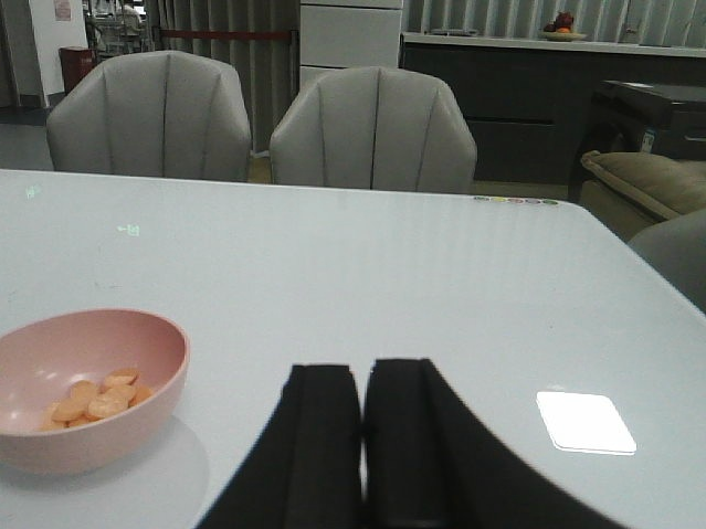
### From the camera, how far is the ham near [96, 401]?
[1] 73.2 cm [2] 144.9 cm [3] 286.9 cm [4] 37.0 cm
[4] 37.0 cm

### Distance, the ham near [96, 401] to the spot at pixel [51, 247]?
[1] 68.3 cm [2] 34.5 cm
[2] 34.5 cm

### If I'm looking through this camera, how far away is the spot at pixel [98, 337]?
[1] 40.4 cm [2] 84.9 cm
[1] 40.4 cm

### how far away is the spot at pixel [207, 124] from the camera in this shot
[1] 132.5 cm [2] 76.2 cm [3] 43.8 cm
[1] 132.5 cm

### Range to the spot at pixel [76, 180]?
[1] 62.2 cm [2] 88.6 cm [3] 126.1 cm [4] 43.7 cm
[2] 88.6 cm

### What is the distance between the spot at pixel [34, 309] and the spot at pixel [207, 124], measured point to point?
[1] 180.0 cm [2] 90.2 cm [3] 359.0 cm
[2] 90.2 cm

